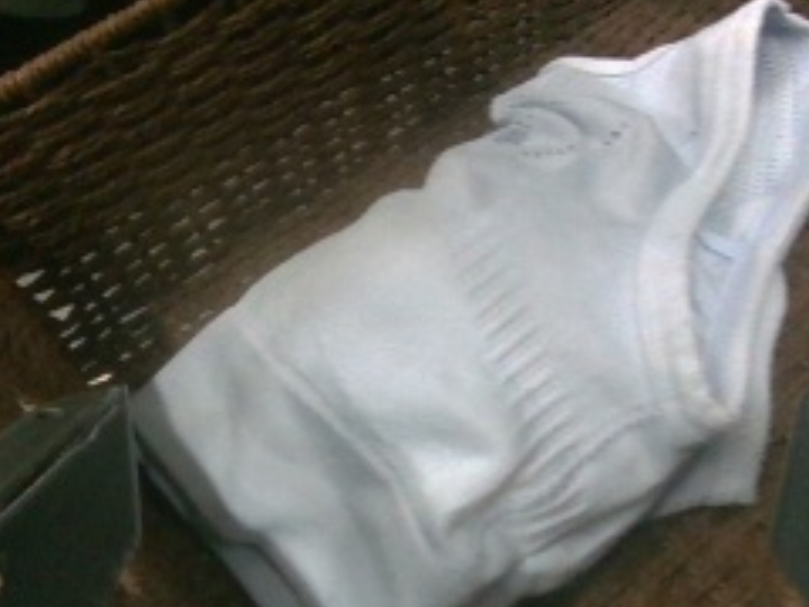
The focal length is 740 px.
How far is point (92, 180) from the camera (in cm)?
27.2
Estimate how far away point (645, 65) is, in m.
0.310
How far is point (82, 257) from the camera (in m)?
0.289
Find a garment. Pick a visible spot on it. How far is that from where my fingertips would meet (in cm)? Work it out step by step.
Where the fingertips would meet: pixel (437, 426), depth: about 11.2 cm
Garment: pixel (510, 365), depth: about 20.0 cm
Ahead = object depth - fingertip depth = 20.0 - 11.2 = 8.8 cm
Right of the fingertips: about 2.7 cm
Down from the fingertips: about -1.1 cm
Total distance = sqrt(ahead^2 + right^2 + down^2) = sqrt(8.8^2 + 2.7^2 + (-1.1)^2) = 9.3 cm
